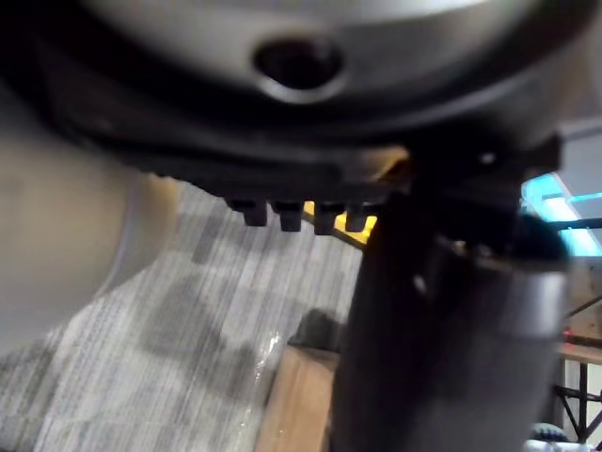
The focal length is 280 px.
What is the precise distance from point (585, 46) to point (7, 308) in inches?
5.09

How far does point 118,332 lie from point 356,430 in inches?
26.07

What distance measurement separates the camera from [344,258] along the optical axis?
887mm

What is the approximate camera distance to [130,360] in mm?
581

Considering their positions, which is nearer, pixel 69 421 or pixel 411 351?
pixel 411 351

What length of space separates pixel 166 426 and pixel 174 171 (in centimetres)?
76.9

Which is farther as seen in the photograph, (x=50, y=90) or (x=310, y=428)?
(x=310, y=428)

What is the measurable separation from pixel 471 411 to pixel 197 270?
662 millimetres

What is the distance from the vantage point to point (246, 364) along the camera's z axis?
0.727 metres

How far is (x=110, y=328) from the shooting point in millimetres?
557

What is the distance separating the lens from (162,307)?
60.7 cm

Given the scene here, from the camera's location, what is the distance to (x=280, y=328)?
2.549 ft

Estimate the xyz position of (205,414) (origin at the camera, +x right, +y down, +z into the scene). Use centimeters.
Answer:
(-26.0, 41.4, 67.7)

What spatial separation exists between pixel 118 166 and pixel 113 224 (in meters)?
0.019

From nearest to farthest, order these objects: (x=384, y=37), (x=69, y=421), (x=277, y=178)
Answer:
(x=384, y=37)
(x=277, y=178)
(x=69, y=421)

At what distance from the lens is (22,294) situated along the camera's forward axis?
7.1 centimetres

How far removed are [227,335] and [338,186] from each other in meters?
0.705

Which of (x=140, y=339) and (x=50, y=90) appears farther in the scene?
(x=140, y=339)

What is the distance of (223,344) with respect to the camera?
68.9cm

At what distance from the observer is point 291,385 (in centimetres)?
67.4

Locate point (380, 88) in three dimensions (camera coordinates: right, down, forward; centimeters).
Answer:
(1.1, -2.4, 4.5)

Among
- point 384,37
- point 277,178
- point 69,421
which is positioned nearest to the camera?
point 384,37

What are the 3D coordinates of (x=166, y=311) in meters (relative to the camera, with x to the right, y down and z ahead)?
(-0.321, 0.150, 0.611)
